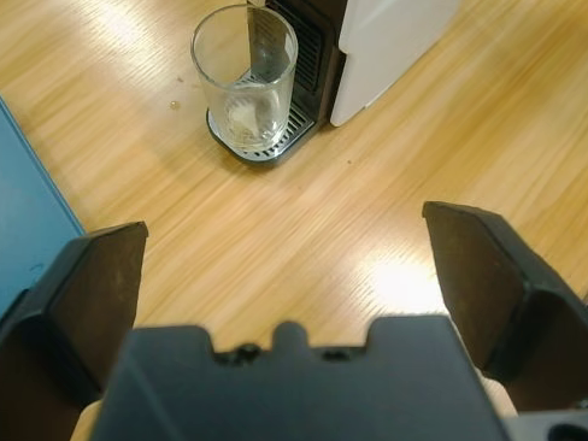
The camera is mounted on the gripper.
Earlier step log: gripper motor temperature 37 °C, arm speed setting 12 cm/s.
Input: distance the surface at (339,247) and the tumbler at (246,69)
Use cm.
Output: 18.0
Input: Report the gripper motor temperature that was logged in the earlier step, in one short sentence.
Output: The gripper motor temperature was logged as 37 °C.
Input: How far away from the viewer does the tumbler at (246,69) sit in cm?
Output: 33.1
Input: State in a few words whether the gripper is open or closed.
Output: Open
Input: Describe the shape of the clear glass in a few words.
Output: Roughly cylindrical
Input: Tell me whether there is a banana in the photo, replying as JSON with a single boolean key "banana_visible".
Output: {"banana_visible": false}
